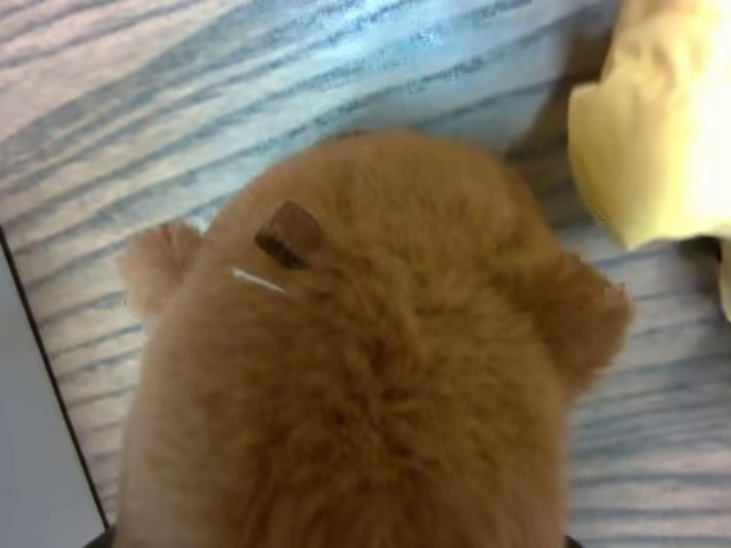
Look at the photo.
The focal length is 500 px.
I'm trying to tell which is farther from the camera, the point at column 17, row 69 or the point at column 664, row 148.
(A) the point at column 17, row 69 (B) the point at column 664, row 148
=> (A) the point at column 17, row 69
Depth of the point at column 389, row 117 from the viewer?
(A) 109 mm (B) 12 mm (C) 25 mm (D) 52 mm
=> (A) 109 mm
Please tell me the depth of the point at column 111, row 398 as seen from the camera.
(A) 132 mm (B) 39 mm (C) 241 mm (D) 72 mm
=> (A) 132 mm
Need depth of the point at column 472, row 84 from the camera.
(A) 22 mm (B) 106 mm (C) 10 mm (D) 49 mm
=> (B) 106 mm
Estimate how far from the lens the point at column 693, row 468 is.
(A) 539 mm (B) 261 mm (C) 126 mm (D) 61 mm
=> (C) 126 mm
